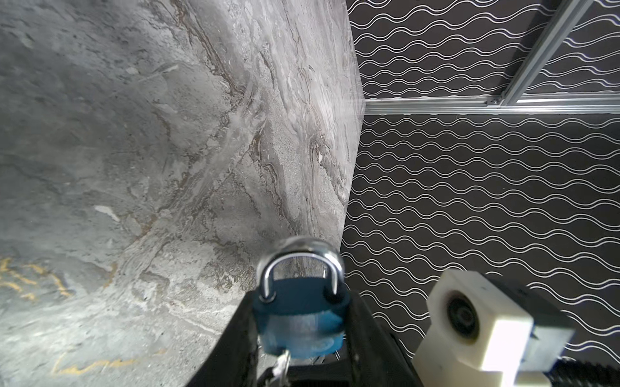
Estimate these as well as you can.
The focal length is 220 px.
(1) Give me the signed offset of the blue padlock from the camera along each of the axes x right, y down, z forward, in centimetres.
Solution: (-0.2, 4.4, 8.0)
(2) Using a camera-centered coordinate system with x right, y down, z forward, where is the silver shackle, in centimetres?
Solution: (-0.3, 2.1, 7.4)
